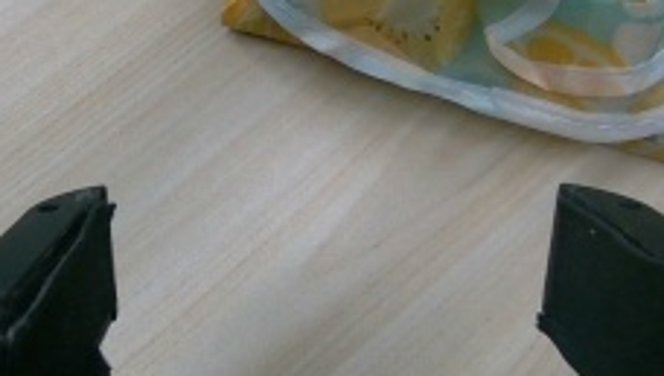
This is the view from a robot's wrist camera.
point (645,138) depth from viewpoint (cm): 16.9
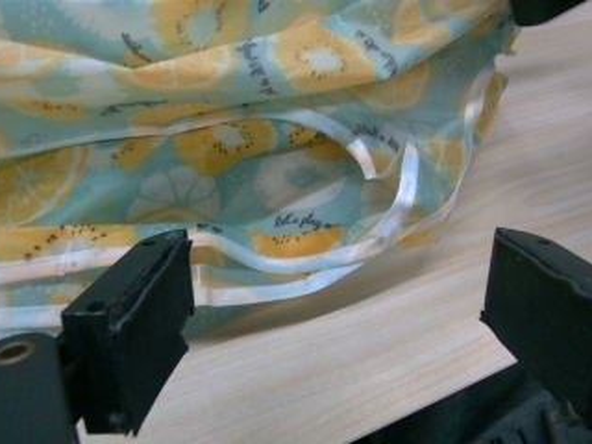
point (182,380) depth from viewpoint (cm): 15.7
